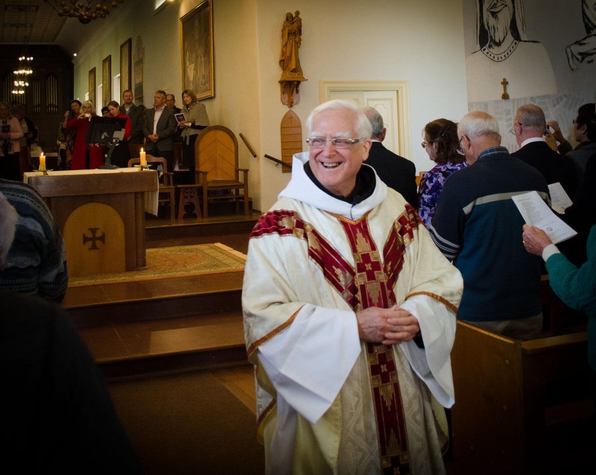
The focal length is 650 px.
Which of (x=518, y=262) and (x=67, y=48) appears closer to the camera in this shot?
(x=518, y=262)

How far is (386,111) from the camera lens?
10.2 m

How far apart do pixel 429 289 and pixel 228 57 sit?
9.17 meters

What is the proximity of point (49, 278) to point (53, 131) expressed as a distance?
23.0 metres

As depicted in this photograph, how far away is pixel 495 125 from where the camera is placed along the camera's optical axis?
9.54 ft

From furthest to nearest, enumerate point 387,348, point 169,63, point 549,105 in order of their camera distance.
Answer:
point 169,63 → point 549,105 → point 387,348

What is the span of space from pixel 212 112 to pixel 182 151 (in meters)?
1.32

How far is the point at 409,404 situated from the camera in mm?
2076

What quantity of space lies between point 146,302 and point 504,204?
3.09 metres

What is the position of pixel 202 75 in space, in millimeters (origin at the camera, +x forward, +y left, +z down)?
(11820, 1733, -2947)

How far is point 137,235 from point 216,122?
19.5 ft

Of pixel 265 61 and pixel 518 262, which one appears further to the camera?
pixel 265 61

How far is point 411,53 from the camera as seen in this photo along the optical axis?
10.2 meters

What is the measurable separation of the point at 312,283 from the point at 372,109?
6.31 feet

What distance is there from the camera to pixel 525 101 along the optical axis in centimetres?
500

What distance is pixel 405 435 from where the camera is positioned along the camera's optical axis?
206 cm

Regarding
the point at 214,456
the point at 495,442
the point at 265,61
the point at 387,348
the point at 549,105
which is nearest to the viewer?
the point at 387,348

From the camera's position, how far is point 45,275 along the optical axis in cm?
239

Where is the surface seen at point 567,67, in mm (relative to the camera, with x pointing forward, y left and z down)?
(4543, -1889, -1190)

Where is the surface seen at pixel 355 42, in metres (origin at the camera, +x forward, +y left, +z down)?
(9.77, -0.86, -2.93)

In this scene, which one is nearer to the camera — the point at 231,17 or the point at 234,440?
the point at 234,440

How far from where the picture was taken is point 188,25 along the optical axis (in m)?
12.2

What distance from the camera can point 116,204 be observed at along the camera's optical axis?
5.83 m
